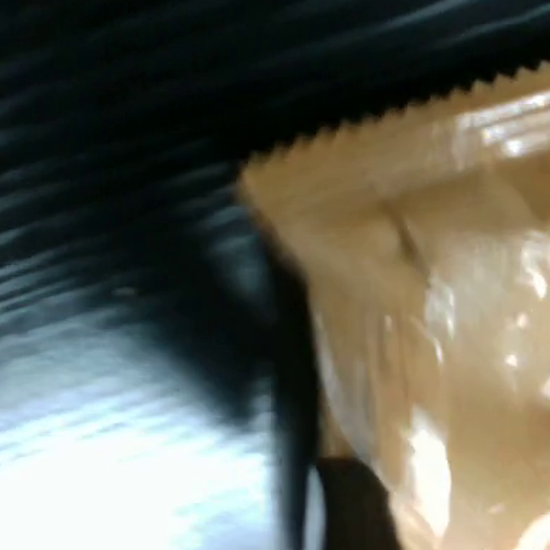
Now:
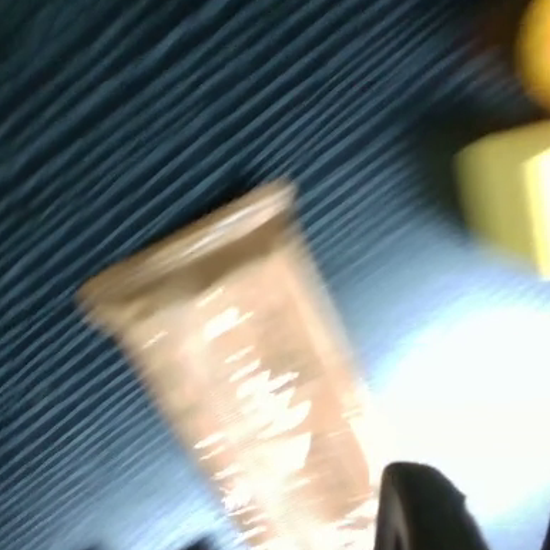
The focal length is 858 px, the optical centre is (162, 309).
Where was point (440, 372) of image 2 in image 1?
out of view
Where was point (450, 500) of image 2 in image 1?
on the gripper
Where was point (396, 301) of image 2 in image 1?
out of view
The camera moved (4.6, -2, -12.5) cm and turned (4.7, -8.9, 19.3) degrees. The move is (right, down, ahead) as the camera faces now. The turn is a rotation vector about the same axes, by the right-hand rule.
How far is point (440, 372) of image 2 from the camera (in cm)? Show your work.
Match in image 1: out of view, so can't triangulate
Depth by eye ≈ 28.0 cm
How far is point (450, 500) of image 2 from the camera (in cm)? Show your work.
Match in image 1: it moves with the camera, so can't triangulate
Depth by eye ≈ 9.8 cm
